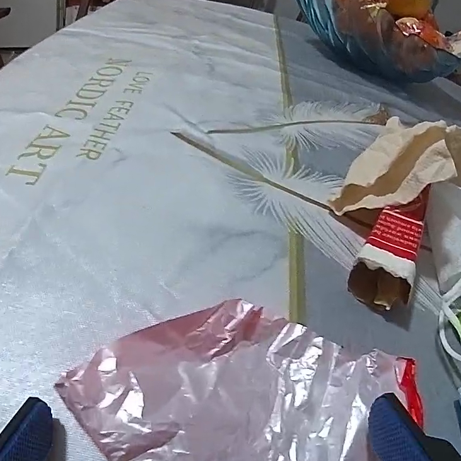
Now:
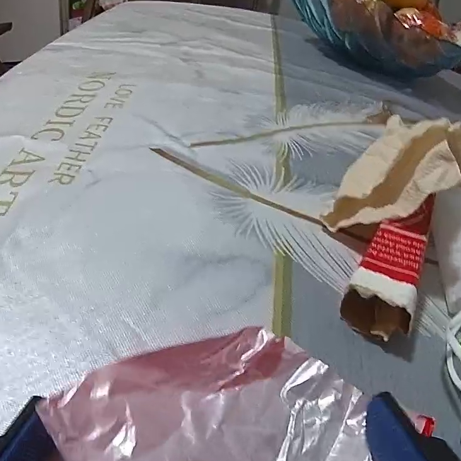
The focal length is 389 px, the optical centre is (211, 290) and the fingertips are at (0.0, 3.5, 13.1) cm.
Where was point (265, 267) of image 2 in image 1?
[281, 242]
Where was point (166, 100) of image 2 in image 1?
[182, 89]
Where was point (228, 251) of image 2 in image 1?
[247, 227]
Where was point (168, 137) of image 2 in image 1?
[186, 123]
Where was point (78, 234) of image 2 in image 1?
[108, 205]
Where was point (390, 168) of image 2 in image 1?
[392, 162]
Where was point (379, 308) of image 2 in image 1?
[382, 281]
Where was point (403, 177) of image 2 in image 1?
[403, 170]
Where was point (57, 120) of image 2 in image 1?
[78, 101]
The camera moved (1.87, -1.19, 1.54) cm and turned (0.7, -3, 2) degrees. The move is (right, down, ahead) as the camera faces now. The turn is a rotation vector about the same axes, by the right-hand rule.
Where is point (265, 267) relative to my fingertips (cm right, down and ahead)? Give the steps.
In image 1: (281, 242)
Lens distortion: small
Corrected for the turn = (281, 242) rotated by (-0.7, 3, -2) degrees = (300, 244)
Shift in x = 300 - 265 = 35 px
Pixels from centre = 300 - 211 = 89 px
Depth = (focal length · move right - pixels from centre · move ahead) / shift = (389 · 1.87 - 89 · 1.54) / 35 = (727.43 - 137.06) / 35 = 590.37 / 35 = 16.9 cm
Right of the camera = (x - centre x) · depth / focal length = (265 - 211) · 16.9 / 389 = 2.3 cm
Down from the camera = (y - centre y) · depth / focal length = (267 - 290) · 16.9 / 389 = -1.0 cm
From the fingertips = (right, down, depth) - fingertips = (2.3, -1.0, 16.9) - (0.0, 3.5, 13.1) = (2.3, -4.5, 3.8) cm
If I closed now, would that point be between the fingertips? no
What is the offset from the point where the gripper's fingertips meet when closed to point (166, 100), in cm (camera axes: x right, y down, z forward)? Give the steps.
In image 1: (182, 89)
Lens distortion: large, but it has little effect on this depth
Corrected for the turn = (182, 89) rotated by (-0.7, 3, -2) degrees = (196, 96)
Shift in x = 196 - 166 = 30 px
Pixels from centre = 196 - 211 = -15 px
Depth = (focal length · move right - pixels from centre · move ahead) / shift = (389 · 1.87 - (-15) · 1.54) / 30 = (727.43 - (-23.1)) / 30 = 750.53 / 30 = 25.0 cm
Right of the camera ≈ -3.2 cm
Down from the camera ≈ -13.4 cm
From the fingertips = (right, down, depth) - fingertips = (-3.2, -13.4, 25.0) - (0.0, 3.5, 13.1) = (-3.2, -16.9, 11.9) cm
If I closed now, would that point be between the fingertips? no
